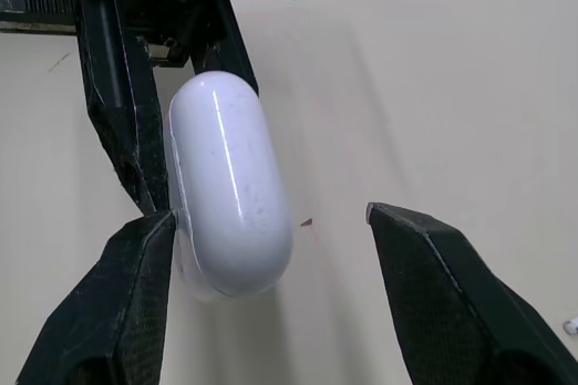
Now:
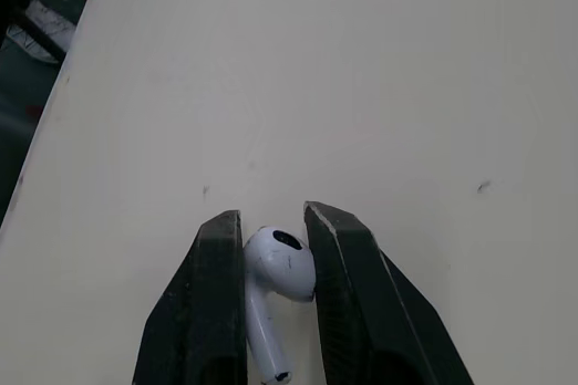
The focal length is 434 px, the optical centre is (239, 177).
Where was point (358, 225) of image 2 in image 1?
on the gripper
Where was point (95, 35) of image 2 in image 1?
out of view
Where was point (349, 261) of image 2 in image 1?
on the gripper
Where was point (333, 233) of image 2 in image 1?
on the gripper
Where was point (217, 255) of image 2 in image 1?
on the gripper
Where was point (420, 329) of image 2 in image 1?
on the gripper
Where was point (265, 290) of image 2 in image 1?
on the gripper
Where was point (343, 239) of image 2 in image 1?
on the gripper
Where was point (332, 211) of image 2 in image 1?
on the gripper
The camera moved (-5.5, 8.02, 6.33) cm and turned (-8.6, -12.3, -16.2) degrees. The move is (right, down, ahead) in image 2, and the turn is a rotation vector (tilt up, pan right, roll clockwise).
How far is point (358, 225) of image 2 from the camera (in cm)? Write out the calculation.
In image 1: it moves with the camera, so can't triangulate
Estimated depth: about 8.3 cm
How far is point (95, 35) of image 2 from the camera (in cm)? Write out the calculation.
In image 1: out of view, so can't triangulate
Estimated depth: about 13.6 cm
